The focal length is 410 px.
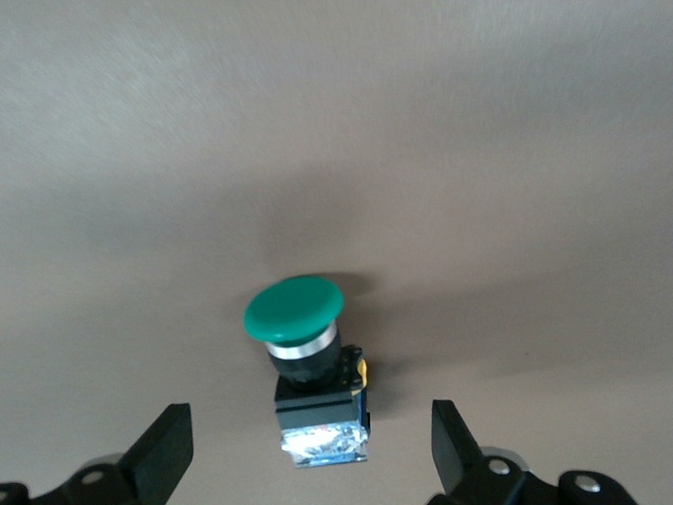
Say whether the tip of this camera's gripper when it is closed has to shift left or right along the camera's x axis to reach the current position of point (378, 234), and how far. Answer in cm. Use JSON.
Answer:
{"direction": "right", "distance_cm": 2.5}

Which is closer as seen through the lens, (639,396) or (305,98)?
(305,98)

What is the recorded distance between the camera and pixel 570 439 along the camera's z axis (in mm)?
194

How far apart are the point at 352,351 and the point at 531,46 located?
0.13m

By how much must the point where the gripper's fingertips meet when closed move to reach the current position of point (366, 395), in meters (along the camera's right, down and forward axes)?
(0.022, 0.000, 0.019)

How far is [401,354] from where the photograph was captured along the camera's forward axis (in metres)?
0.18

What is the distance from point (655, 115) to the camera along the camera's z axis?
139mm

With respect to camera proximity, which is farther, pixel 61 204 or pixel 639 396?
pixel 639 396

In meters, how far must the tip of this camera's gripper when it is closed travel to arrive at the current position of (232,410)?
0.06

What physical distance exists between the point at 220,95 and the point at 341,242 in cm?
7.0

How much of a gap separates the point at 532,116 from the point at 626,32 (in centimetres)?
3.6

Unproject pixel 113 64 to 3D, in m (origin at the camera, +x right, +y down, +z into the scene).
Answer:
(-0.079, -0.067, 0.141)

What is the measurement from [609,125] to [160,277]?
18.1 cm

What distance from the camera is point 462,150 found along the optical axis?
0.15 meters

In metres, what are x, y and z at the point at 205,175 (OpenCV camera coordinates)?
(-0.051, -0.031, 0.155)

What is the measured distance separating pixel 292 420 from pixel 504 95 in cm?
14.2

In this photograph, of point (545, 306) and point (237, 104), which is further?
point (545, 306)

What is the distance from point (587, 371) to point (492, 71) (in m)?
0.14

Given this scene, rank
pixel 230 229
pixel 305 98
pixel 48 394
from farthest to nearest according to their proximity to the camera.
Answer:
1. pixel 48 394
2. pixel 230 229
3. pixel 305 98

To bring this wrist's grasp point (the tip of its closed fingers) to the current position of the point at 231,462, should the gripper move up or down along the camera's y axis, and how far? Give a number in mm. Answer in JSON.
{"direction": "down", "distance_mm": 45}

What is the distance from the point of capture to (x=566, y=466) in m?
0.20

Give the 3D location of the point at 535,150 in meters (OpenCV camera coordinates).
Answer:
(0.070, -0.038, 0.145)

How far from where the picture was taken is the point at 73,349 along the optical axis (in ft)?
0.62

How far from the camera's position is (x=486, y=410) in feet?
0.62

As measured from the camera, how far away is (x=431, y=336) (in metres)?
0.18

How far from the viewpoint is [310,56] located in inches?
5.41

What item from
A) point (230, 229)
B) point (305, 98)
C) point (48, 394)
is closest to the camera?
point (305, 98)
